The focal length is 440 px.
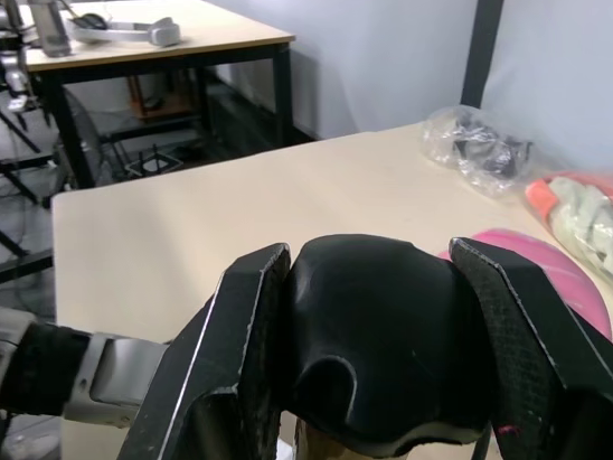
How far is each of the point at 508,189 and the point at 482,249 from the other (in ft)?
2.078

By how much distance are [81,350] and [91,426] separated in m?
0.105

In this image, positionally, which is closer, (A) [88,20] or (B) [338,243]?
(B) [338,243]

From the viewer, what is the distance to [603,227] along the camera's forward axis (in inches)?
19.65

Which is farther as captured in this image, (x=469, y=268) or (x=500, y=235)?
(x=500, y=235)

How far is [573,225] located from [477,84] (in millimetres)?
576

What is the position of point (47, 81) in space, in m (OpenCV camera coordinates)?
(-0.693, -0.398, 1.189)

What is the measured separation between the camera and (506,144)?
677 millimetres

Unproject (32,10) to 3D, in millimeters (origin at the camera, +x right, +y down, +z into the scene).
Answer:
(-710, -570, 1153)

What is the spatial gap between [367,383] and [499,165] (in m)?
0.677

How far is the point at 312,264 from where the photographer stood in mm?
85

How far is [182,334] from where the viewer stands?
0.067 meters

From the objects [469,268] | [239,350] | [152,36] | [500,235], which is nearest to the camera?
[239,350]

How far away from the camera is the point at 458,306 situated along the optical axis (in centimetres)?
7.9

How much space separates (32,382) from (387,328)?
0.300 m

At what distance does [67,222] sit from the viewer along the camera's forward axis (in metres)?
0.636

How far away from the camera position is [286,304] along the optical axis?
0.083 metres

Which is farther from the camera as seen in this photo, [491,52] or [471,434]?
[491,52]

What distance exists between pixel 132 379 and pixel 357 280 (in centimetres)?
27.5

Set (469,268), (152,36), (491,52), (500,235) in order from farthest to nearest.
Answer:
1. (152,36)
2. (491,52)
3. (500,235)
4. (469,268)

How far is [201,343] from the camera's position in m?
0.064

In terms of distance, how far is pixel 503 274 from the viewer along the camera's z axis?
7.2cm

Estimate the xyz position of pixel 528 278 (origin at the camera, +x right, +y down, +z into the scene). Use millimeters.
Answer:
(37, 8, 71)
